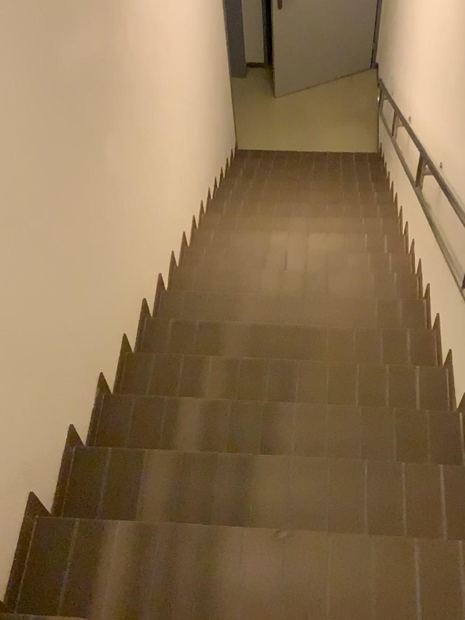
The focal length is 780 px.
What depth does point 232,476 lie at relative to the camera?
2196mm

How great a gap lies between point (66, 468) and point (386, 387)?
3.79 feet

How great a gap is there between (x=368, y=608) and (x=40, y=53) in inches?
61.6

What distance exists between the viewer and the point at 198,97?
4.60 m

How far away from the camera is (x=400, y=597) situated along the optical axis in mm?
1772

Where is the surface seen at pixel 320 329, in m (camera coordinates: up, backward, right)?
(-0.08, -3.20, 0.36)

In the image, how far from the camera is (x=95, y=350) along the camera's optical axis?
8.43 feet

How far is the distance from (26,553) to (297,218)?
3.18 metres

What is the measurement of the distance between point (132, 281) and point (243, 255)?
1.10 m

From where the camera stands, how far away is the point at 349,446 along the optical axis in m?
2.36

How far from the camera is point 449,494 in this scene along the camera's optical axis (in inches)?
83.4

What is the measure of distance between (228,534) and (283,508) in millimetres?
251

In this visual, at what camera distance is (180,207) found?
4.12 meters

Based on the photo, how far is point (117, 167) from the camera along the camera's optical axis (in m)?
2.79

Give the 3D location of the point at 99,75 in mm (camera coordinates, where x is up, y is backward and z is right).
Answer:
(739, -2535, -417)

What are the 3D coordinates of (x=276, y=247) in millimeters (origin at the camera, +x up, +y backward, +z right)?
(330, -4191, 235)

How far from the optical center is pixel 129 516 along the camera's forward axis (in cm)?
207
